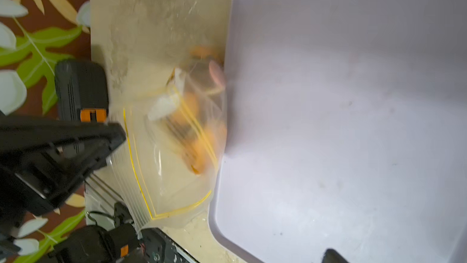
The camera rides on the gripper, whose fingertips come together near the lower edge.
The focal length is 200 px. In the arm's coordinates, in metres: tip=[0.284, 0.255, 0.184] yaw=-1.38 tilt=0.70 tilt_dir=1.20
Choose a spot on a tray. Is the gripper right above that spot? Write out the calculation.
Tray: at (382, 122)
Spot straight below the gripper: (319, 180)
Offset right in the image ≈ 0.053 m
Offset up in the image ≈ 0.061 m
Image right, in the arm's axes = (cos(yaw), sin(yaw)) = (cos(-1.38), sin(-1.38)) = (0.190, -0.982)
Image up, in the arm's axes = (-sin(yaw), cos(yaw)) = (0.982, 0.190)
Move = offset right * image right + offset up * image up = 0.053 * (0.190, -0.982) + 0.061 * (0.982, 0.190) = (0.070, -0.040) m
Goal = tip + move = (0.284, 0.255) + (0.070, -0.040) = (0.354, 0.215) m
Distance to move = sqrt(0.070^2 + (-0.040)^2) = 0.081 m
Lined up (within 0.02 m)? 0.081 >= 0.02, so no
